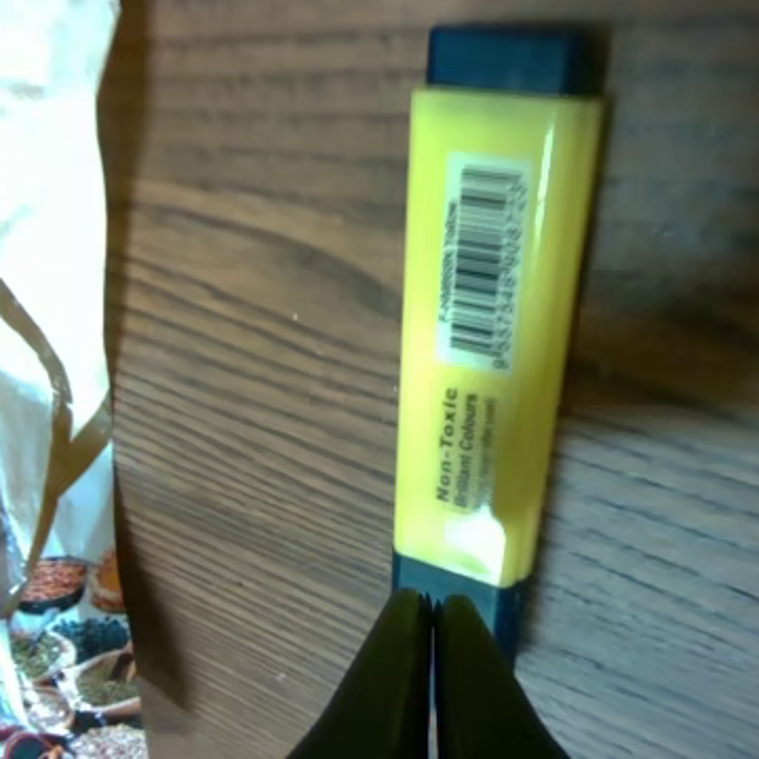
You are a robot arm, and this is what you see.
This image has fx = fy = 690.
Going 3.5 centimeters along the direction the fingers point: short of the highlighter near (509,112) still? no
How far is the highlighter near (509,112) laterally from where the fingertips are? right 1 centimeter
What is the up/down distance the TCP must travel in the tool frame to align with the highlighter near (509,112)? up 7 centimeters
